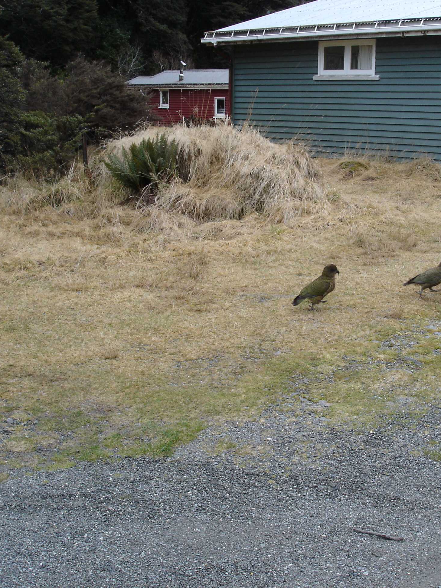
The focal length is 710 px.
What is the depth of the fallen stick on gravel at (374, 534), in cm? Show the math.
Edges: (351, 529), (403, 540)
Real size ≈ 20.6 cm
Apparent size = √((403 − 351)² + (540 − 529)²) = 53 px
Distance from the camera = focal length × real size ÷ apparent size = 710 × 20.6 ÷ 53 = 276.0 cm
